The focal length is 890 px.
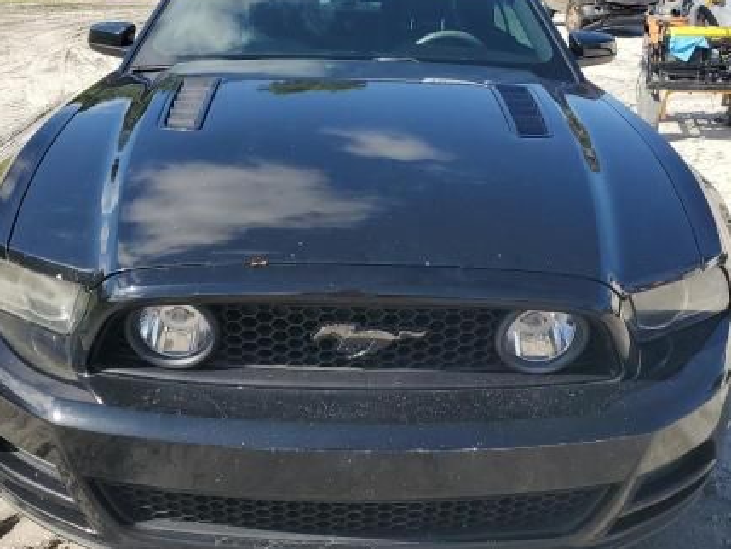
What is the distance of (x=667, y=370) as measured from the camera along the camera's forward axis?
1912 millimetres

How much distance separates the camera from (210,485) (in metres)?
1.81

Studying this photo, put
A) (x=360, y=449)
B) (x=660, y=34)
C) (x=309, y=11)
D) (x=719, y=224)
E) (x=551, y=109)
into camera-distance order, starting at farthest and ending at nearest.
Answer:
(x=660, y=34), (x=309, y=11), (x=551, y=109), (x=719, y=224), (x=360, y=449)

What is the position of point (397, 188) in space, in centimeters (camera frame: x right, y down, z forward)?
(8, -20, 209)

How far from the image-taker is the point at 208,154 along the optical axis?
7.46ft

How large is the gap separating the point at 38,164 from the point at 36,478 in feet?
2.64

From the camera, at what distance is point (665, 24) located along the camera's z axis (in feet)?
26.6

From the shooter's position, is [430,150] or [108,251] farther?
[430,150]

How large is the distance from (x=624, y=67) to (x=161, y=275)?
1155 centimetres

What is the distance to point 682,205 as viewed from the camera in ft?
7.17

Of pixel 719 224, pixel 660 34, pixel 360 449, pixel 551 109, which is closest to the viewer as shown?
pixel 360 449

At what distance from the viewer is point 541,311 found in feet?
6.07

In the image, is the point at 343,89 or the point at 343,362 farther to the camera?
the point at 343,89

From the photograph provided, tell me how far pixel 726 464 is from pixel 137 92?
2201mm

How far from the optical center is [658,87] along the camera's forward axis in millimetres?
7748

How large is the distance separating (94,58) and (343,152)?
10.5m

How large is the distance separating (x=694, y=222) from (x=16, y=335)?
1.58 meters

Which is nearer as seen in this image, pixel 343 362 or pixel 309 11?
pixel 343 362

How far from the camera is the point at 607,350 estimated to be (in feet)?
6.23

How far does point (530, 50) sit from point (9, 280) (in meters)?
2.14

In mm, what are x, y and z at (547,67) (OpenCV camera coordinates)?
(666, -756, 3232)

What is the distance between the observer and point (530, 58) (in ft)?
10.8

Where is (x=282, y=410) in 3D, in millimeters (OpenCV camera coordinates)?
(-167, 271, 1795)
